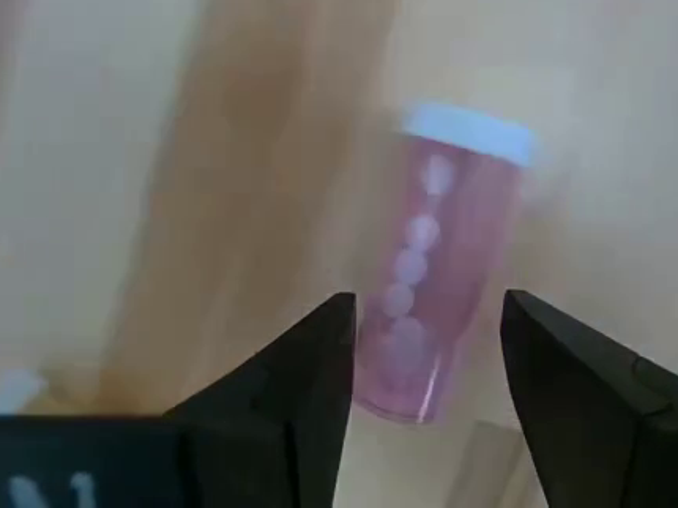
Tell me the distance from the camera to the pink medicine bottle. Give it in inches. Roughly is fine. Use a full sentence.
The distance from the camera to the pink medicine bottle is 5 in.
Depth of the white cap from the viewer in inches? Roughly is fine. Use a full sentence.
As far as I can tell, the white cap is 5 in from the camera.
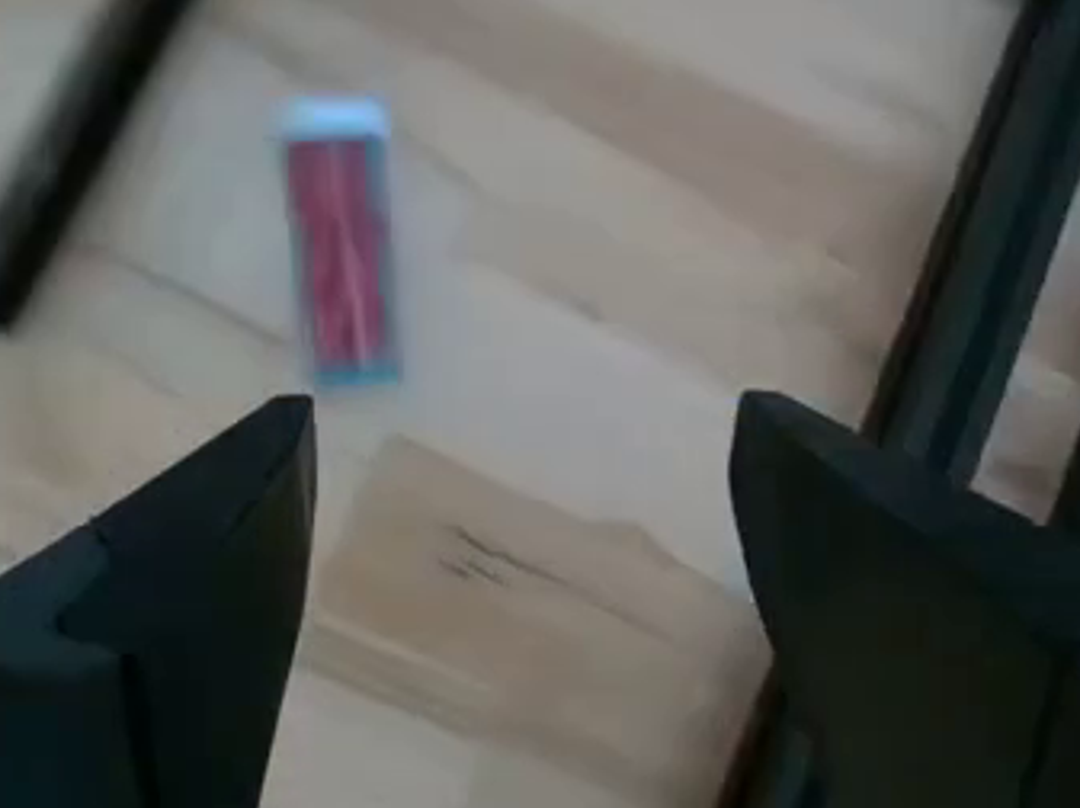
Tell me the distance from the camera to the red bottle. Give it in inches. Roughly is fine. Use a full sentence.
The distance from the camera to the red bottle is 9 in.
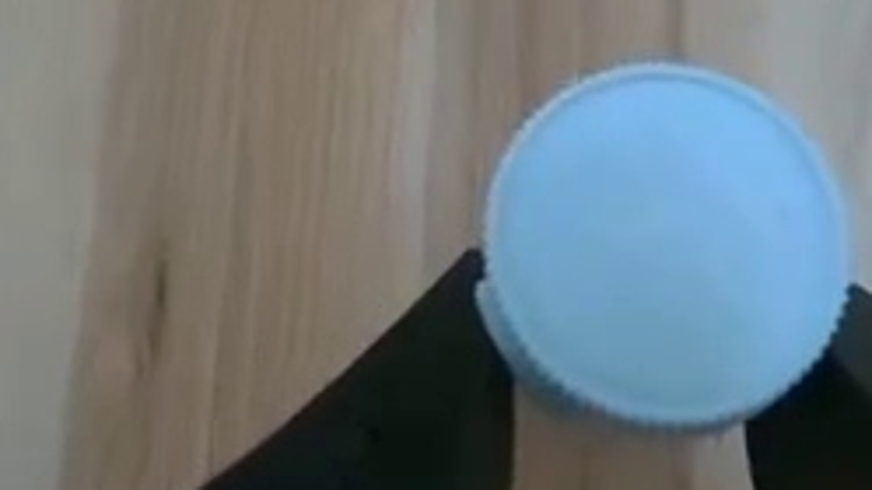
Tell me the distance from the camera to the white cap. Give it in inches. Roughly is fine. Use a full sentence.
The distance from the camera to the white cap is 3 in.
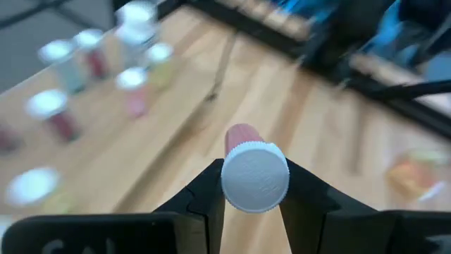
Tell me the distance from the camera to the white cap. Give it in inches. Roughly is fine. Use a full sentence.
The distance from the camera to the white cap is 3 in.
